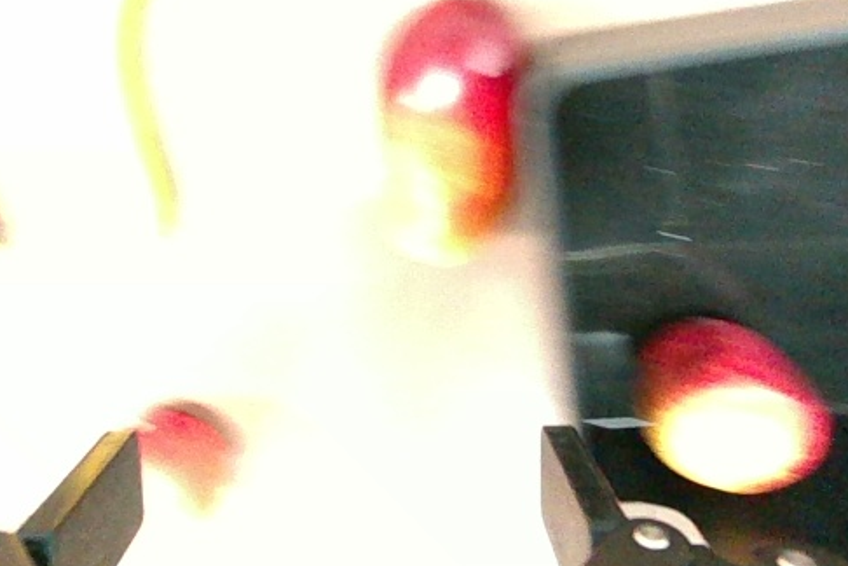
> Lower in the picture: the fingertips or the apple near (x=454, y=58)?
the fingertips
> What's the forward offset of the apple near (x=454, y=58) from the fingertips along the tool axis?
approx. 10.5cm
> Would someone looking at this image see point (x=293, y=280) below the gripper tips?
no
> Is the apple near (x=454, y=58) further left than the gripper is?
no
